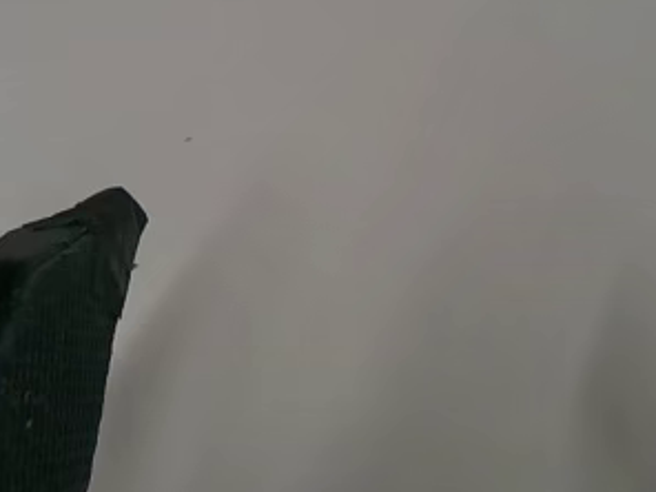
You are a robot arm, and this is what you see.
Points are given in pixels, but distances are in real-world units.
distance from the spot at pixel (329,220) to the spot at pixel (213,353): 3.2 cm.
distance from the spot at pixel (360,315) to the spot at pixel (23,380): 8.0 cm.
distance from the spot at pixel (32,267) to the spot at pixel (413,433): 7.3 cm.
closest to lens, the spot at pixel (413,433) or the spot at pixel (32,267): The spot at pixel (32,267).
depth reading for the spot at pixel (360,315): 14.7 cm.
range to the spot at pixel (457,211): 15.6 cm.
